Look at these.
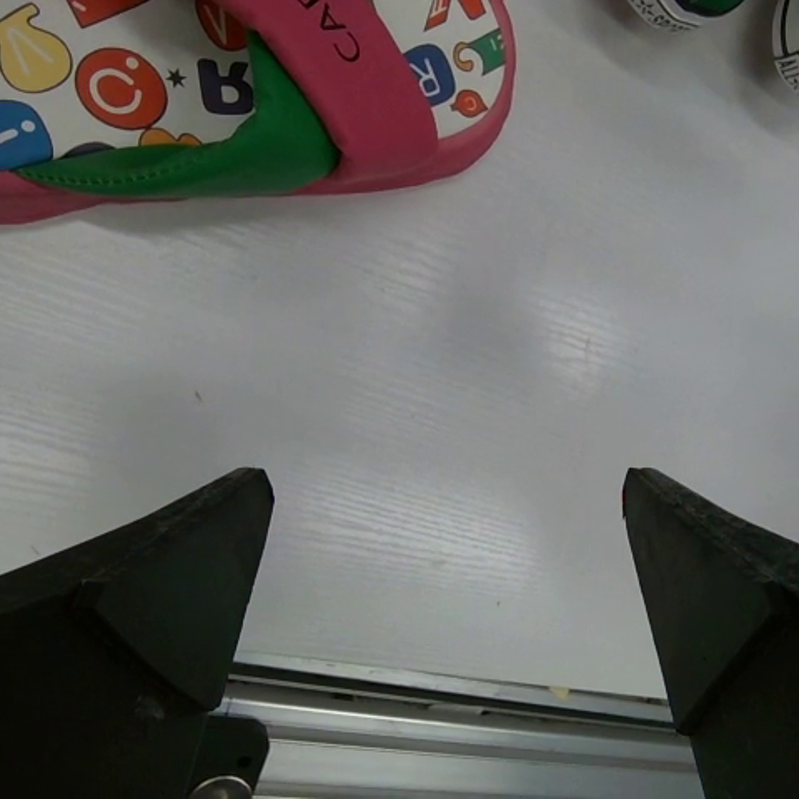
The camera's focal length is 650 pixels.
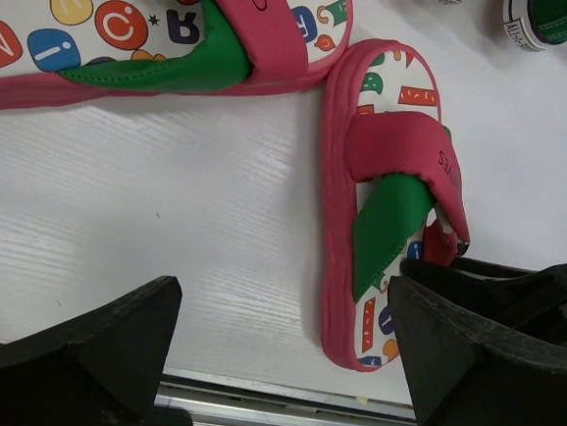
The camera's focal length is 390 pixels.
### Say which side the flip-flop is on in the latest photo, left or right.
right

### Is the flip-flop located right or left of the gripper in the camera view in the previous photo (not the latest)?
left

